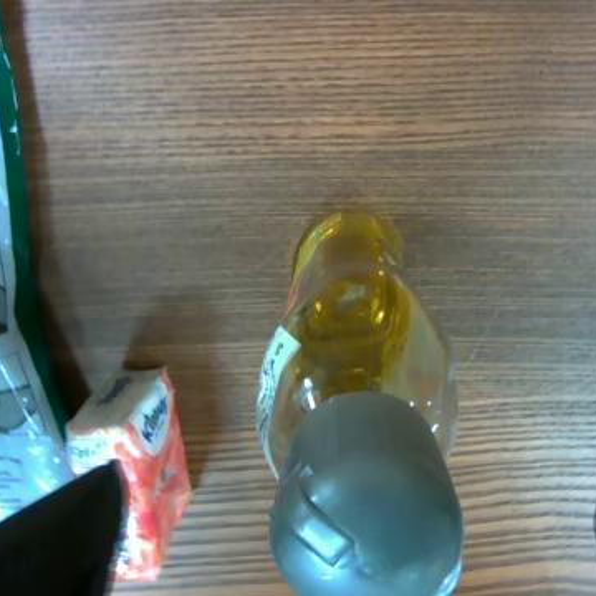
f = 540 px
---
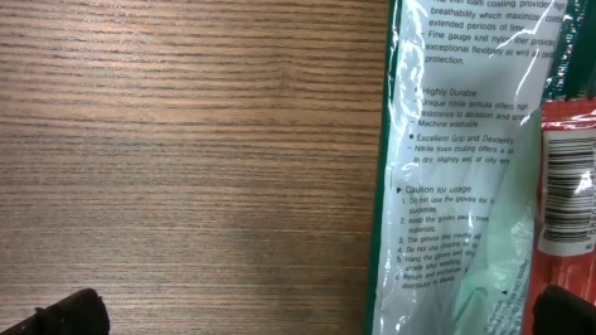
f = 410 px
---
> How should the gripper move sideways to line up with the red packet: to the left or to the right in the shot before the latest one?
left
